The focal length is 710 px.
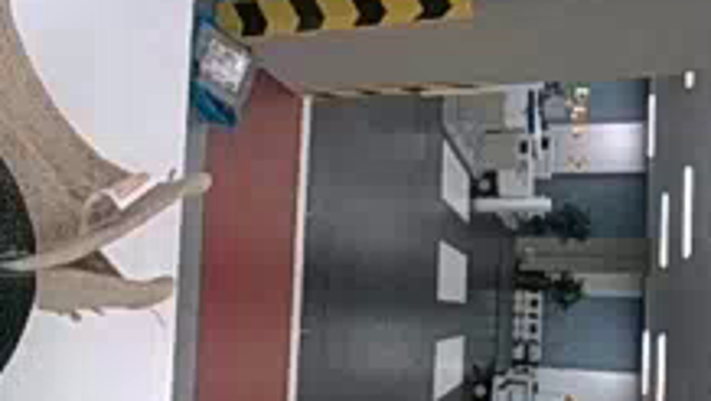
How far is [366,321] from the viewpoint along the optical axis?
13.827 ft

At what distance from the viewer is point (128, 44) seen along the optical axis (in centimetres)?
43.4

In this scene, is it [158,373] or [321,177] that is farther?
[321,177]

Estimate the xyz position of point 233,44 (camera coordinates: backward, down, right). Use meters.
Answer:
(-2.132, -0.464, -0.370)

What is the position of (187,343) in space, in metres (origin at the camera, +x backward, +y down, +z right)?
(-2.279, 0.477, -0.559)

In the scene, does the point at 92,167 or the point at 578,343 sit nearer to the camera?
the point at 92,167

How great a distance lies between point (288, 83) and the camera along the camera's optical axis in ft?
9.230

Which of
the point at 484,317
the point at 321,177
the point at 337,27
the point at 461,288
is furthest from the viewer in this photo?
the point at 484,317

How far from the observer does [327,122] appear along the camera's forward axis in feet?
11.712

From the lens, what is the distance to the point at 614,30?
2.245 meters

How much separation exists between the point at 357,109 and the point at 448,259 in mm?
3242

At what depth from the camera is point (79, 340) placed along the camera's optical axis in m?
0.386

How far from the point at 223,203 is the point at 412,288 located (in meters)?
3.117

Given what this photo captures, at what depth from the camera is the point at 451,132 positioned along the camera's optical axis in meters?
7.072

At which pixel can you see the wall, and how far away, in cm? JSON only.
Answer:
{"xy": [631, 11], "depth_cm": 210.5}

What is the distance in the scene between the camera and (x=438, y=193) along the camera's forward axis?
21.475 ft

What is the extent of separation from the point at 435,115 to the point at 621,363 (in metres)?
8.665

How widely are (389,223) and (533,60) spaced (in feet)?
7.768
